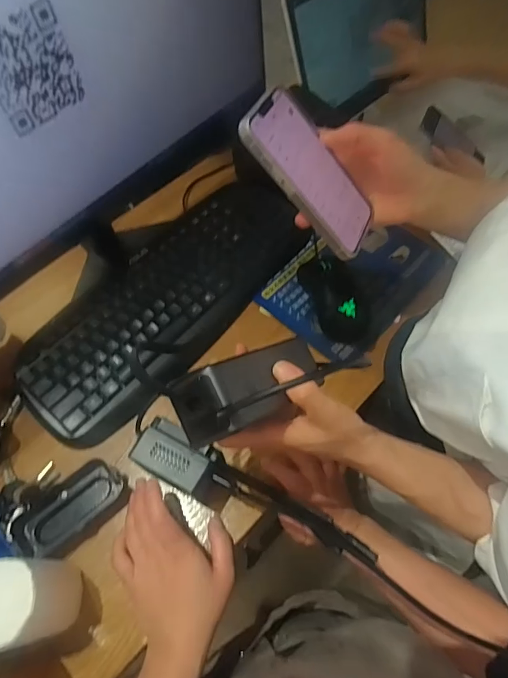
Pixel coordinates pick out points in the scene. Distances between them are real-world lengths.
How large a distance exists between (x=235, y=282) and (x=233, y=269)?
0.019 meters

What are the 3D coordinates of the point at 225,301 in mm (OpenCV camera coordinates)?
(-36, -48, 542)

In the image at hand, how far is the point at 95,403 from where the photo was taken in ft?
1.563

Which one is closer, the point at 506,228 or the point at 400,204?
the point at 506,228

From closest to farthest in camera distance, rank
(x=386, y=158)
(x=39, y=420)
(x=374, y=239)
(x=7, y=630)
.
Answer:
1. (x=7, y=630)
2. (x=386, y=158)
3. (x=39, y=420)
4. (x=374, y=239)

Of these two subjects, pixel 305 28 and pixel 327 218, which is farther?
pixel 305 28

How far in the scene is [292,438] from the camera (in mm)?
335

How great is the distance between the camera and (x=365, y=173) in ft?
1.278

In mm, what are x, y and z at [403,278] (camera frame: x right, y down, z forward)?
(198, -80, 557)

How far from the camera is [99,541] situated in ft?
1.403

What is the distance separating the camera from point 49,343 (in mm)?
501

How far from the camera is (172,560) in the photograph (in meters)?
0.382

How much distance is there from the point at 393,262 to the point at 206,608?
18.02 inches

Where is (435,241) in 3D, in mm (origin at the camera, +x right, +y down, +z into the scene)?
(250, -134, 581)

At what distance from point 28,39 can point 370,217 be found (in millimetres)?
333

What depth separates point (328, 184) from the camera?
369 millimetres

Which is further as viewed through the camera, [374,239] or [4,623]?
[374,239]

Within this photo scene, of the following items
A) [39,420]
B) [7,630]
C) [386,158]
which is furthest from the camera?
[39,420]

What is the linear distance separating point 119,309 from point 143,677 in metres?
0.369

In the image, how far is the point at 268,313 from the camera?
551 millimetres

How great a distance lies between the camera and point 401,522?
555mm

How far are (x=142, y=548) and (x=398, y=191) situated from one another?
412mm

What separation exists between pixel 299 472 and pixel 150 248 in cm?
33.9
